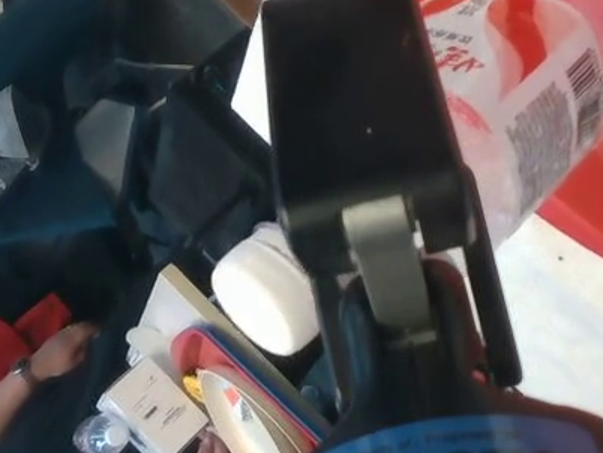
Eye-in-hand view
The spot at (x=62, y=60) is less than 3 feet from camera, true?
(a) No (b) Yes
a
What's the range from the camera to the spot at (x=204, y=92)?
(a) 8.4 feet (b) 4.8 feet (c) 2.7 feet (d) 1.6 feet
b
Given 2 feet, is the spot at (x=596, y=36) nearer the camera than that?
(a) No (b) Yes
b
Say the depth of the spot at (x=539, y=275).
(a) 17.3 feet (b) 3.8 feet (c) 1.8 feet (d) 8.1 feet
c
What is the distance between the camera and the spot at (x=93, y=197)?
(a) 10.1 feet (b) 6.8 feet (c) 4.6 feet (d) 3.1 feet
b
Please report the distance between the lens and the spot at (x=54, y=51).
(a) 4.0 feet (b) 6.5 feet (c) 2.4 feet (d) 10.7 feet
b
